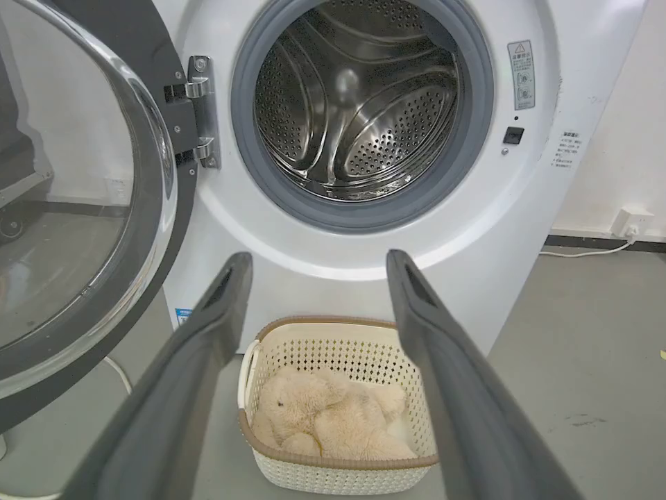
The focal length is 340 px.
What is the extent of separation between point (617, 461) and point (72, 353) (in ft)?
2.709

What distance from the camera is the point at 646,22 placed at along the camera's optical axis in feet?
2.599

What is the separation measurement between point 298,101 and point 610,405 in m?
0.897

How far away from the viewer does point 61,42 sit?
230mm

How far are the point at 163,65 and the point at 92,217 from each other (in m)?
0.171

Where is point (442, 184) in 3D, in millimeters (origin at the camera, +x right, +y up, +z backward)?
(157, 95, -492)

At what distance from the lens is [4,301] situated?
11.17 inches

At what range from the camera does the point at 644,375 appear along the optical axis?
73.3cm

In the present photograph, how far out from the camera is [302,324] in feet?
1.938

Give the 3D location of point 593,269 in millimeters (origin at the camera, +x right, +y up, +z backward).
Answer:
(822, -63, -1062)

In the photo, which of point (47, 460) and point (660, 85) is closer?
point (47, 460)

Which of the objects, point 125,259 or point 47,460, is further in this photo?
point 47,460

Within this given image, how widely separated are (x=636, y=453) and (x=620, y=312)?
0.435 meters

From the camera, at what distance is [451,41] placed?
394 mm

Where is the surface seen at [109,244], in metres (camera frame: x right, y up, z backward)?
(-0.236, 0.005, -0.350)

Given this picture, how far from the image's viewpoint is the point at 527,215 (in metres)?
0.492

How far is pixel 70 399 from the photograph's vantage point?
1.936 ft

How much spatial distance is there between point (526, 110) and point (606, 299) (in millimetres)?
799

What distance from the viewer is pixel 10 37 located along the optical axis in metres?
0.211

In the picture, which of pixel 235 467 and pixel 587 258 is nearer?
pixel 235 467

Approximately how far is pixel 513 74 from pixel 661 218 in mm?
1123

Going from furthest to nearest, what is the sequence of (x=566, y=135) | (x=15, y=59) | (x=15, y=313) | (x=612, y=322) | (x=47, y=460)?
(x=612, y=322)
(x=47, y=460)
(x=566, y=135)
(x=15, y=313)
(x=15, y=59)

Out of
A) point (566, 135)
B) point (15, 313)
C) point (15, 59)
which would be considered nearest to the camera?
point (15, 59)
